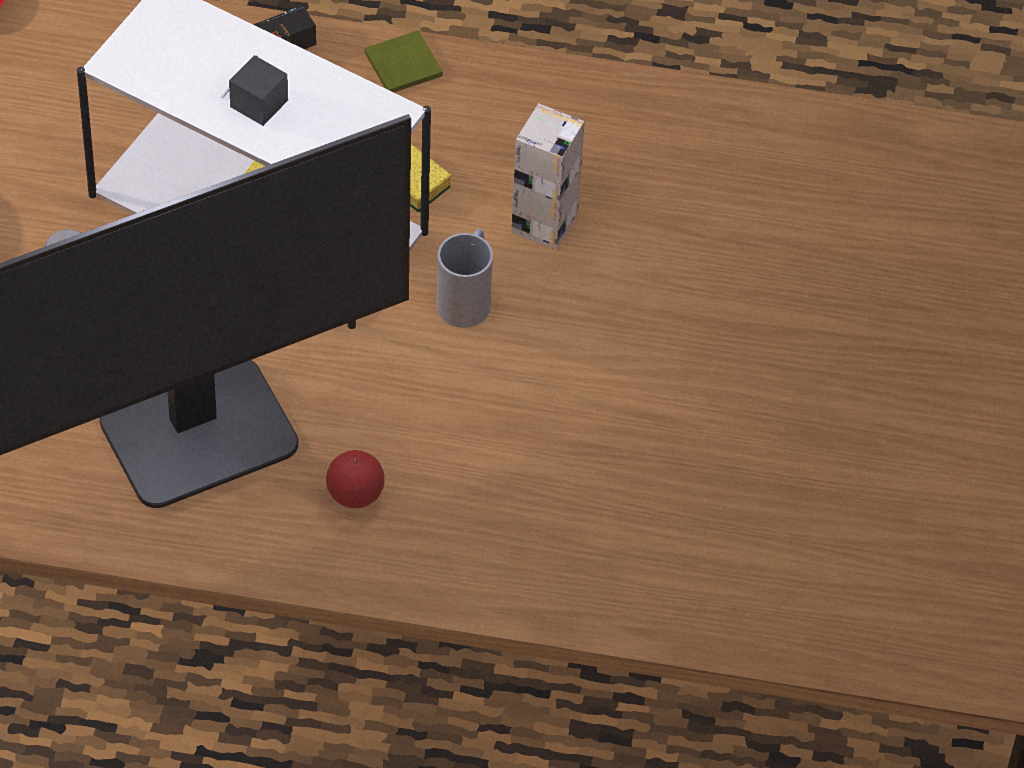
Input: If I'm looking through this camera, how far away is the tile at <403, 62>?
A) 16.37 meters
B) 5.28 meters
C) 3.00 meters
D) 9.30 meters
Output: B) 5.28 meters
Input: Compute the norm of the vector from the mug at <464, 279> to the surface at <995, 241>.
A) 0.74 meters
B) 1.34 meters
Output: A) 0.74 meters
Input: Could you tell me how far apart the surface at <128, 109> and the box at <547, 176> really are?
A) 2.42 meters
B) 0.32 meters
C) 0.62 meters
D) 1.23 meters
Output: C) 0.62 meters
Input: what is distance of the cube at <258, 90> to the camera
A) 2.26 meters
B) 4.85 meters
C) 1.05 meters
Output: B) 4.85 meters
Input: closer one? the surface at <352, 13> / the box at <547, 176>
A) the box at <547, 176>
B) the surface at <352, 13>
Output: A) the box at <547, 176>
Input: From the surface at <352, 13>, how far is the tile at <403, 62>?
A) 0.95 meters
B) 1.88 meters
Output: A) 0.95 meters
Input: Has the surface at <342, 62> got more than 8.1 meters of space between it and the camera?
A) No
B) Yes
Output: A) No
